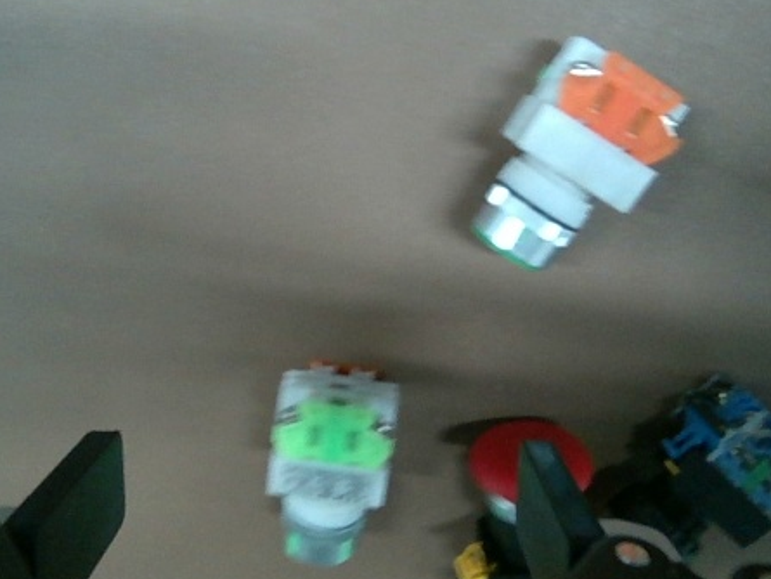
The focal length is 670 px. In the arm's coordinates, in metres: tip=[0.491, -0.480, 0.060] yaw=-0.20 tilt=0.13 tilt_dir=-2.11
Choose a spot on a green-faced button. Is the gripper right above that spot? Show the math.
Green-faced button: pixel (335, 444)
Going straight down, the gripper lands at: (337, 391)
Gap right in the picture ≈ 0.000 m
Gap up in the picture ≈ -0.014 m
Picture right, in the arm's axes = (cos(yaw), sin(yaw)) = (cos(-0.20), sin(-0.20)) = (0.980, -0.199)
Picture up, in the arm's axes = (-sin(yaw), cos(yaw)) = (0.199, 0.980)
Move = gap right · picture right + gap up · picture up = 0.000 · (0.980, -0.199) + (-0.014) · (0.199, 0.980) = (-0.003, -0.014) m
Target = tip + move = (0.491, -0.480) + (-0.003, -0.014) = (0.488, -0.494) m
Distance to move = √((-0.003)² + (-0.014)²) = 0.014 m
Lined up (within 0.02 m)? 0.014 < 0.02, so yes
